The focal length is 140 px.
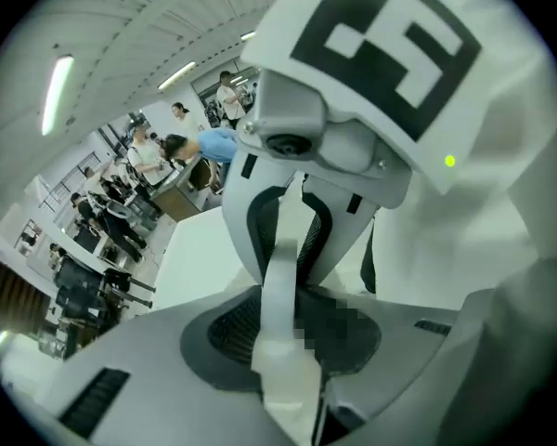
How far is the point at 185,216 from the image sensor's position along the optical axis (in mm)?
1539

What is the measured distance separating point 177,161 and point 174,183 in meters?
0.300

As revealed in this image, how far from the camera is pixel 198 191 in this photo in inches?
81.05

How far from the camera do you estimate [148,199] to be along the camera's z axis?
2334 millimetres

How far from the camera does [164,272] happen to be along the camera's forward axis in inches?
30.62

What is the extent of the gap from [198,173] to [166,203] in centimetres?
78.4

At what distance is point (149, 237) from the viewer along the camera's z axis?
2.246 metres

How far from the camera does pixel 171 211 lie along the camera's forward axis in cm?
143.7

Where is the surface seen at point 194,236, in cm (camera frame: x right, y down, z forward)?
(-60.3, 9.9, 91.6)

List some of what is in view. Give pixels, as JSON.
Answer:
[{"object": "pale strip", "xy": [284, 280]}]

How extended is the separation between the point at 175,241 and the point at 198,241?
0.252 m

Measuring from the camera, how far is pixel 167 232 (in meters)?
2.081

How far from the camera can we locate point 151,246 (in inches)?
79.59

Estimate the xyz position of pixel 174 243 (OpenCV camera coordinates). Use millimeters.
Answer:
(-807, 167, 932)
